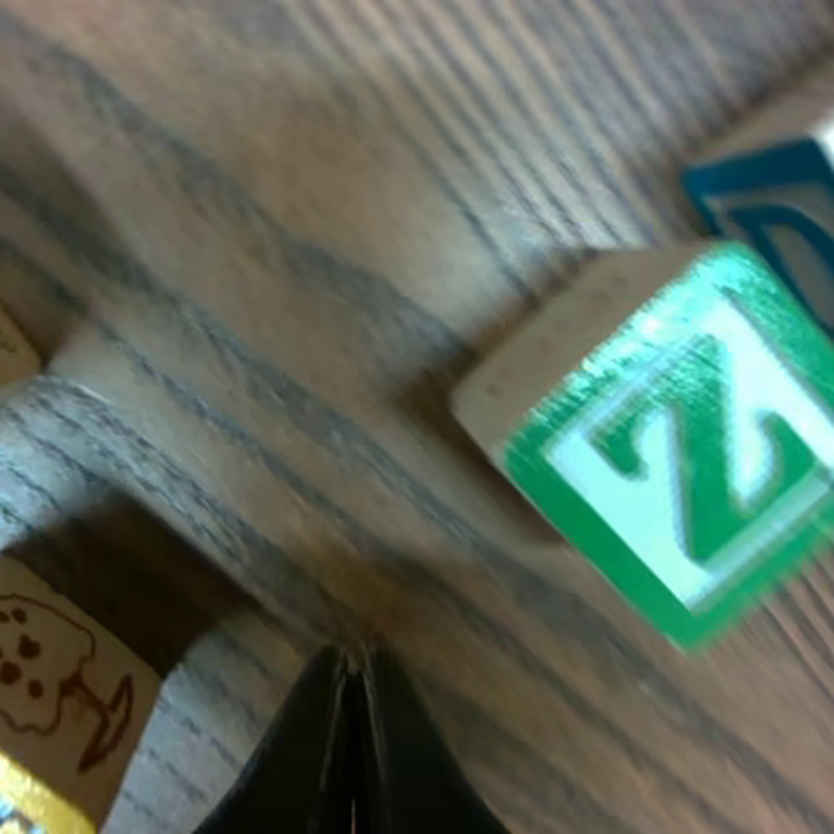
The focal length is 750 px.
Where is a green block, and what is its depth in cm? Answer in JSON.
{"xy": [677, 418], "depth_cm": 7.0}
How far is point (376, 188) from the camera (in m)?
0.095
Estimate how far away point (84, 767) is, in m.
0.082
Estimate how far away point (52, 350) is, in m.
0.099
